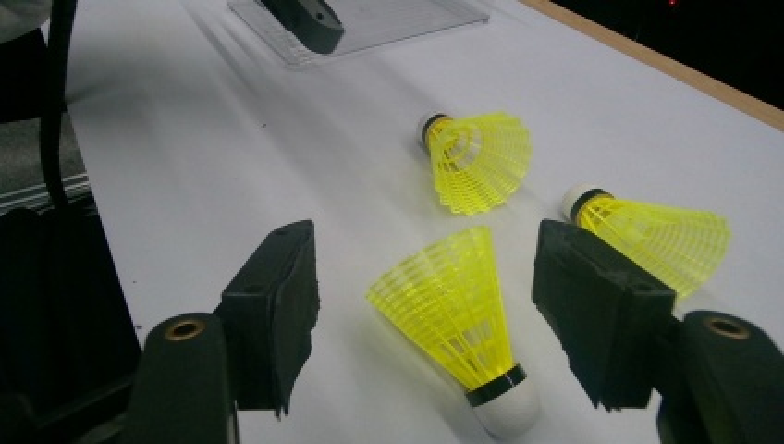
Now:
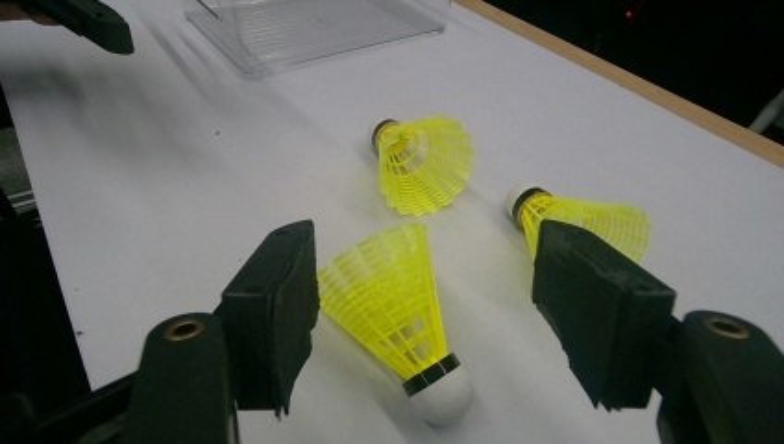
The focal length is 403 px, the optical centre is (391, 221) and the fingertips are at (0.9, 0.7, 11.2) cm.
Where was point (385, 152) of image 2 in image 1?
[438, 148]
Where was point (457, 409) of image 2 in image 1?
[524, 424]
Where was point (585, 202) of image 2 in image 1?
[654, 206]
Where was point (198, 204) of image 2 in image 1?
[248, 199]
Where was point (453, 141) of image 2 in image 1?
[510, 138]
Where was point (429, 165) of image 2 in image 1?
[482, 162]
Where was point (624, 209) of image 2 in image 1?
[701, 216]
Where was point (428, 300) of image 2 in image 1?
[494, 307]
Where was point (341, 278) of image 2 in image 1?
[406, 282]
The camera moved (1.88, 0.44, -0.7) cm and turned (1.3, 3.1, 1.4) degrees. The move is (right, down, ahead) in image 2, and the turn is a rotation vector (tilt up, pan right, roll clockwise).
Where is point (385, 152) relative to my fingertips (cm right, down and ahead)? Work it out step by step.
Match in image 1: (438, 148)
Lens distortion: small
Corrected for the turn = (438, 148) rotated by (-1.3, -3.1, -1.4) degrees = (414, 157)
Shift in x = 414 − 385 = 29 px
Pixels from centre = 414 − 391 = 23 px
Depth = (focal length × move right − pixels from centre × move ahead) ÷ shift = (403 × 1.88 − 23 × (-0.7)) ÷ 29 = (757.64 − (-16.1)) ÷ 29 = 773.74 ÷ 29 = 26.7 cm
Right of the camera = (x − centre x) × depth ÷ focal length = (385 − 391) × 26.7 ÷ 403 = -0.4 cm
Down from the camera = (y − centre y) × depth ÷ focal length = (152 − 221) × 26.7 ÷ 403 = -4.6 cm
Offset = (right, down, depth) − fingertips = (-0.4, -4.6, 26.7) − (0.9, 0.7, 11.2) = (-1.3, -5.3, 15.5) cm
If I closed now, would that point be between the fingertips? no
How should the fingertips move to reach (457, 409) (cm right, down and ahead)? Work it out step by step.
Match in image 1: (524, 424)
Lens distortion: small
Corrected for the turn = (524, 424) rotated by (-1.3, -3.1, -1.4) degrees = (507, 429)
Shift in x = 507 − 457 = 50 px
Pixels from centre = 507 − 391 = 116 px
Depth = (focal length × move right − pixels from centre × move ahead) ÷ shift = (403 × 1.88 − 116 × (-0.7)) ÷ 50 = (757.64 − (-81.2)) ÷ 50 = 838.84 ÷ 50 = 16.8 cm
Right of the camera = (x − centre x) × depth ÷ focal length = (457 − 391) × 16.8 ÷ 403 = 2.8 cm
Down from the camera = (y − centre y) × depth ÷ focal length = (409 − 221) × 16.8 ÷ 403 = 7.8 cm
Offset = (right, down, depth) − fingertips = (2.8, 7.8, 16.8) − (0.9, 0.7, 11.2) = (1.9, 7.1, 5.6) cm
If I closed now, would that point be between the fingertips? no
